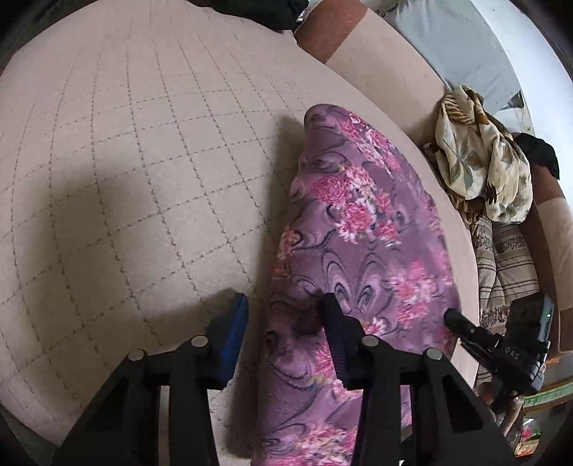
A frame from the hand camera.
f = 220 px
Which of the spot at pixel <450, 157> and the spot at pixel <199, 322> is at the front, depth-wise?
the spot at pixel <199, 322>
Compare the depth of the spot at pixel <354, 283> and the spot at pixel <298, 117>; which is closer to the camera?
the spot at pixel <354, 283>
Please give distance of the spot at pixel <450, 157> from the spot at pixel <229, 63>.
56.3 cm
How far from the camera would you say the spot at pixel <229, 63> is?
19.7 cm
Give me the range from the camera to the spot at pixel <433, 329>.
16.2 cm
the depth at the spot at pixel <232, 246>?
13.3 cm
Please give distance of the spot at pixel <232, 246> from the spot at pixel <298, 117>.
17.6 cm
